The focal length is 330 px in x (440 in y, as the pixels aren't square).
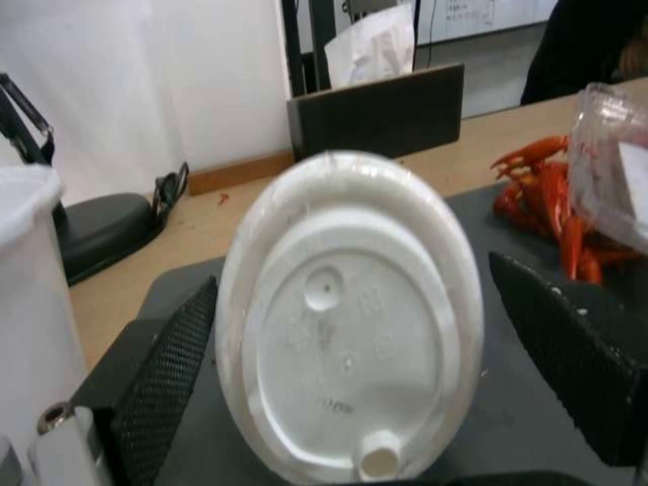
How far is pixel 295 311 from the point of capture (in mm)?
88

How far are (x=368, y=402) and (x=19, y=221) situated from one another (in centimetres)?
11.5

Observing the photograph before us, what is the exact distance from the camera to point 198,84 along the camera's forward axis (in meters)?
0.413

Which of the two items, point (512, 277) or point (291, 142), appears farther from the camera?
point (291, 142)

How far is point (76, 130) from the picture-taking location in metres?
0.439

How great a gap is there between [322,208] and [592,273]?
0.155 m

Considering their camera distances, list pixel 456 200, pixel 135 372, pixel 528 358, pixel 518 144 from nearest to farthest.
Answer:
pixel 135 372 < pixel 528 358 < pixel 456 200 < pixel 518 144

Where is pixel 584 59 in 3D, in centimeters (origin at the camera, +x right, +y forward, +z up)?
(115.2, 141.9, 61.6)

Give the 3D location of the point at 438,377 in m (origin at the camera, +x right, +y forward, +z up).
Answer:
(0.032, 0.091, -0.027)

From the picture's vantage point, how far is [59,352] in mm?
129

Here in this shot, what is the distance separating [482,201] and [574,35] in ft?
5.418

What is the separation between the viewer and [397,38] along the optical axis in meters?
0.440

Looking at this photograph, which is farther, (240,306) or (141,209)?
(141,209)

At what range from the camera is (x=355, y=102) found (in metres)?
0.394

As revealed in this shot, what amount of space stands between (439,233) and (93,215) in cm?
37.7

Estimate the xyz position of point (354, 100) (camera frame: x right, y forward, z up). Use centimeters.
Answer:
(3.9, 39.3, 13.1)

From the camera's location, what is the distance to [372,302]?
0.288 ft

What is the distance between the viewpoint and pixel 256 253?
93mm

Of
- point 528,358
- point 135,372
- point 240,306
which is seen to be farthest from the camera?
point 528,358

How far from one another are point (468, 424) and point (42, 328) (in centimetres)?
16.5

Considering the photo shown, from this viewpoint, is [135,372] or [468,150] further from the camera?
[468,150]

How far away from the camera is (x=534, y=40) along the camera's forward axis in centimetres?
250.2

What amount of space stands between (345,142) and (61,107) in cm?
37.6
